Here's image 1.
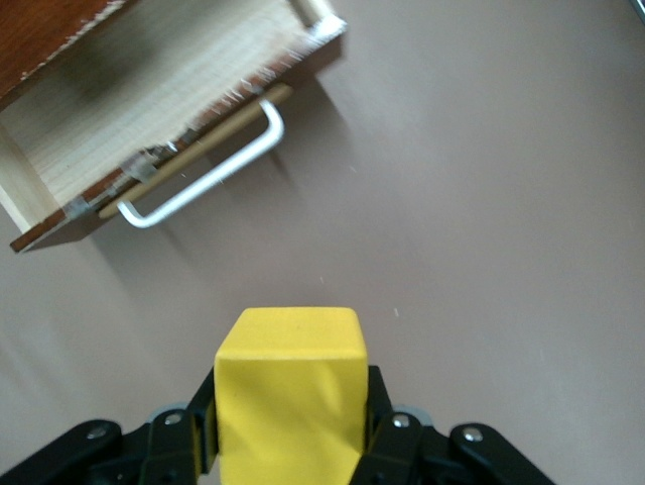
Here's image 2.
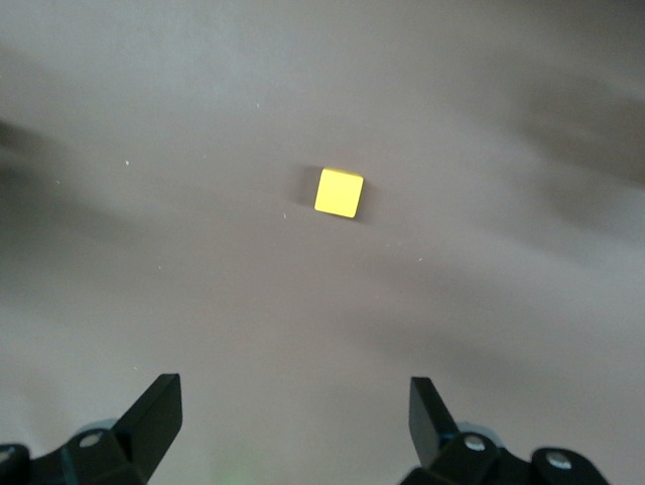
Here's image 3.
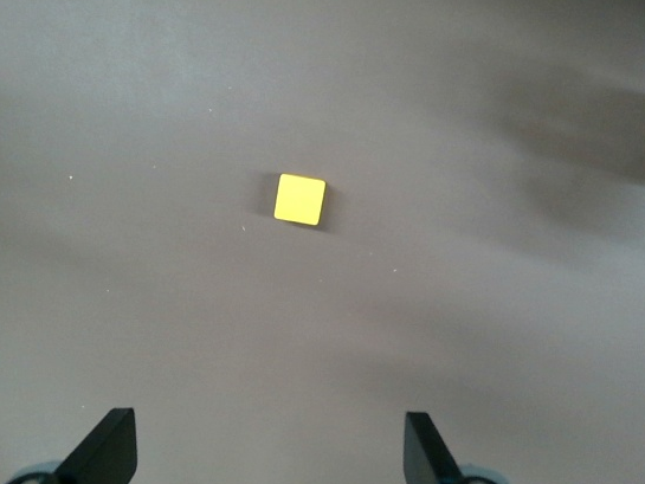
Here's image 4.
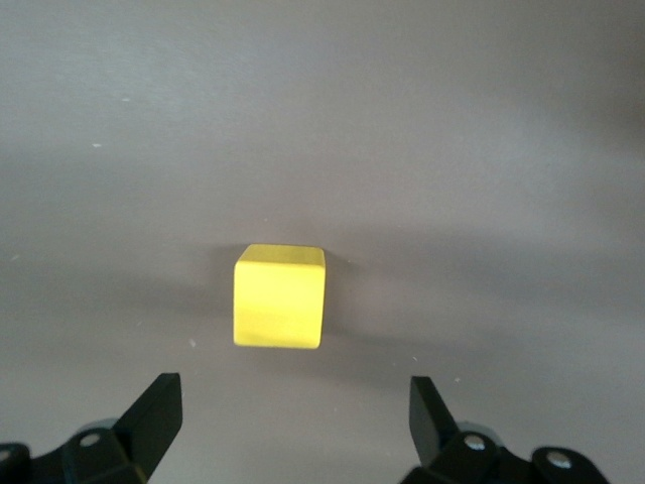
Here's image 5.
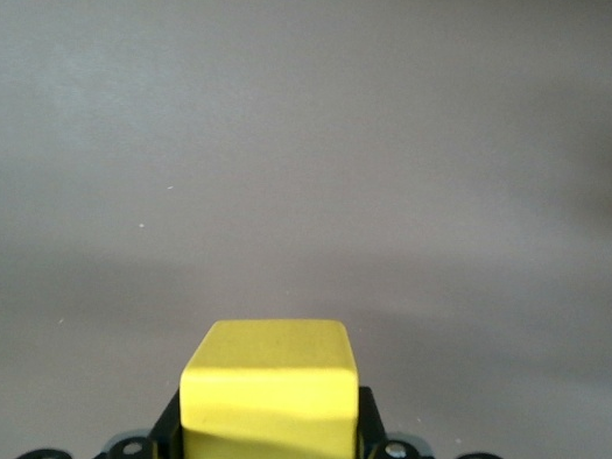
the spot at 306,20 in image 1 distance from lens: 34.0 centimeters
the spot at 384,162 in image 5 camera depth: 32.1 centimeters
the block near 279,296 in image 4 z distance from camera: 21.9 centimeters
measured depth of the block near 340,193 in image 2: 46.6 centimeters
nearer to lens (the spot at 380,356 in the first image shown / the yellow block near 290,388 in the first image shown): the yellow block near 290,388 in the first image shown
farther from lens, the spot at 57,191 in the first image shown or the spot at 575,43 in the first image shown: the spot at 575,43 in the first image shown
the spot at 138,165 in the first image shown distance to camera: 31.1 centimeters
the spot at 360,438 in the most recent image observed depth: 12.7 centimeters
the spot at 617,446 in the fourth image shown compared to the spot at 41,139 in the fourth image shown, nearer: the spot at 41,139 in the fourth image shown
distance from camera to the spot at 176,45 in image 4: 23.3 centimeters
